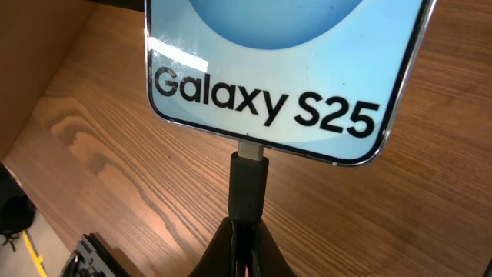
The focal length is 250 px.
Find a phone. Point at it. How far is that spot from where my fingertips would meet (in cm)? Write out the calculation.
Where the fingertips would meet: at (243, 229), depth ≈ 9.5 cm
Phone: at (279, 73), depth ≈ 6.2 cm
Ahead = object depth - fingertip depth = 6.2 - 9.5 = -3.3 cm
Right of the fingertips ≈ 0.9 cm
Down from the fingertips ≈ -5.1 cm
Straight-line distance = √(ahead² + right² + down²) = √((-3.3)² + 0.9² + (-5.1)²) = 6.1 cm
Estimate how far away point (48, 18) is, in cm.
58.5
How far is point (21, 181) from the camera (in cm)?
58.7
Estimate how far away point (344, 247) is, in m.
0.300
